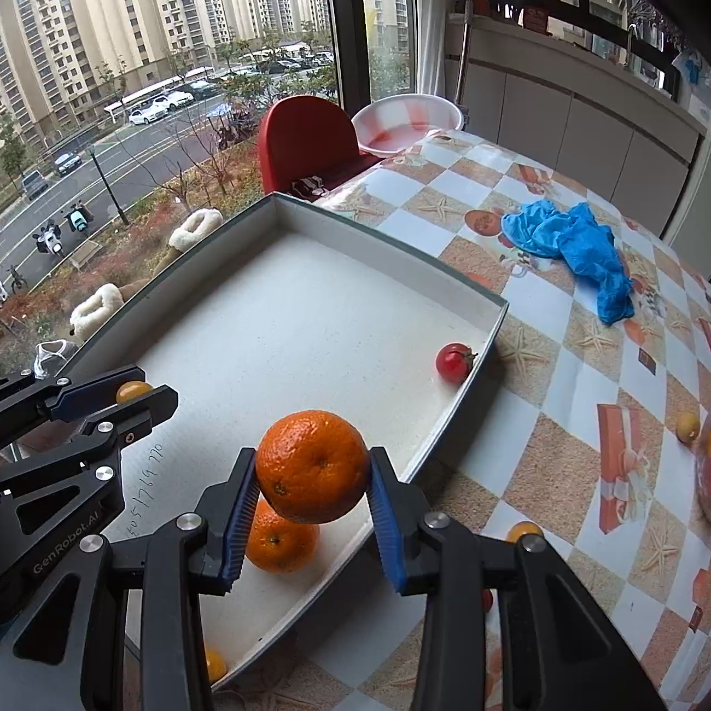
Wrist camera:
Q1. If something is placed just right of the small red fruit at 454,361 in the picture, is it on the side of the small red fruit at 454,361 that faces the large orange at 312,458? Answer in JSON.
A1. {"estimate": "no"}

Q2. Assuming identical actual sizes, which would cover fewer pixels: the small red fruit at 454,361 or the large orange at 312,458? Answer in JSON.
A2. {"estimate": "the small red fruit"}

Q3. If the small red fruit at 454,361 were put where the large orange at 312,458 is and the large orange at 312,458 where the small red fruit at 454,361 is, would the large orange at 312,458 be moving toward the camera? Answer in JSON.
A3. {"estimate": "no"}

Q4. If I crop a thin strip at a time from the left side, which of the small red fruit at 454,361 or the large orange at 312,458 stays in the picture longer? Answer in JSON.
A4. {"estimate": "the small red fruit"}

